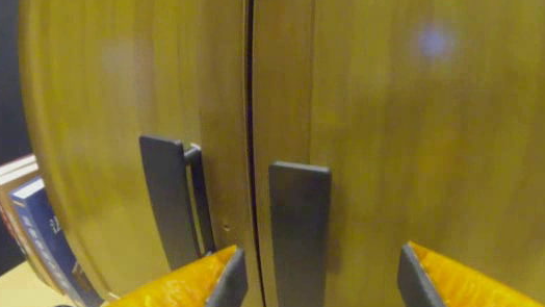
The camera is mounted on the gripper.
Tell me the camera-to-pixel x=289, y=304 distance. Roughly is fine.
205mm
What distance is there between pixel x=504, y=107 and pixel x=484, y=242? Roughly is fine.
95mm
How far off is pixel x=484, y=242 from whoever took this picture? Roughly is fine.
164mm
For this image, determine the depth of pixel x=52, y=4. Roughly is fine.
218mm
